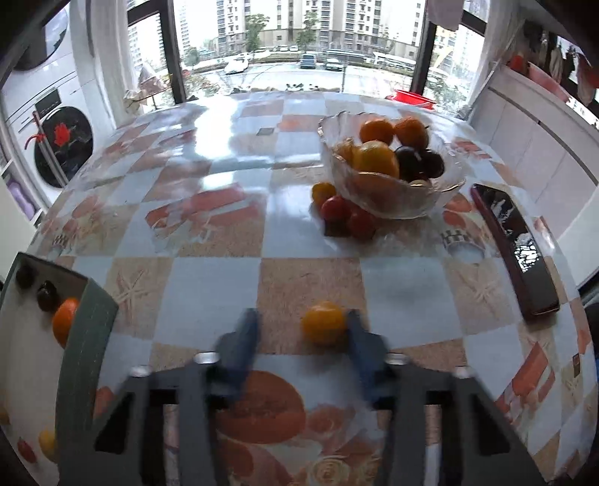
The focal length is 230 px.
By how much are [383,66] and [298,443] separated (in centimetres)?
279.6

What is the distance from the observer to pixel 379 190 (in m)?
0.142

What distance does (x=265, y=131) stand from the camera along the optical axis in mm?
258

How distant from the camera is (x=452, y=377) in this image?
0.063 m

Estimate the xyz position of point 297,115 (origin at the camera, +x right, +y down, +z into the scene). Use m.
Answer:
(-0.006, -0.203, 0.290)

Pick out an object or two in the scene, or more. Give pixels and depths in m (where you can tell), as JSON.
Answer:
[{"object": "grey-green box", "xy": [89, 336]}, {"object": "small orange-yellow fruit", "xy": [324, 327], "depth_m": 0.109}, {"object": "dark phone", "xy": [513, 246]}, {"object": "washing machine", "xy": [56, 142]}, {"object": "glass bowl", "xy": [449, 187]}]

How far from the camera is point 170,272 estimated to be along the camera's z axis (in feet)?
0.471

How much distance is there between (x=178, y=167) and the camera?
0.217 meters

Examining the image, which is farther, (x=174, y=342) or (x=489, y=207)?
(x=489, y=207)

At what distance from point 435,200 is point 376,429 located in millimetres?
153

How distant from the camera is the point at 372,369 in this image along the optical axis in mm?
71

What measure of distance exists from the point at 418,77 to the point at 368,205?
5.711ft

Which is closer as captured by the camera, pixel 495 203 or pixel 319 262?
pixel 319 262

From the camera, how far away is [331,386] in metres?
0.106

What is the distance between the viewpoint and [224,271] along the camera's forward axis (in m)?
0.145

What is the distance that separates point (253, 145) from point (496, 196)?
291 mm

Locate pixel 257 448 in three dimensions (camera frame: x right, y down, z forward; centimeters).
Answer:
(-2.2, 9.8, 8.5)

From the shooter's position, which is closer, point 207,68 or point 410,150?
point 410,150
